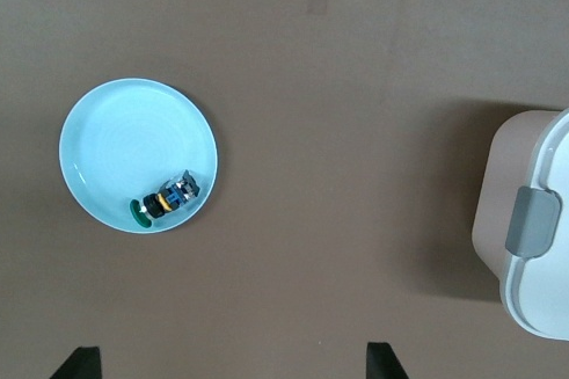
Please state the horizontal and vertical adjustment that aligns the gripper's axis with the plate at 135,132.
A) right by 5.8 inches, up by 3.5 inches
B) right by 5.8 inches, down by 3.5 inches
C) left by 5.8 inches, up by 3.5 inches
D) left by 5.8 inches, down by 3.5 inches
C)
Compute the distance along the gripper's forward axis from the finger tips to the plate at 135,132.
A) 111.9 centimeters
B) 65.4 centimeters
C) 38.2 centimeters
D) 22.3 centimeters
C)
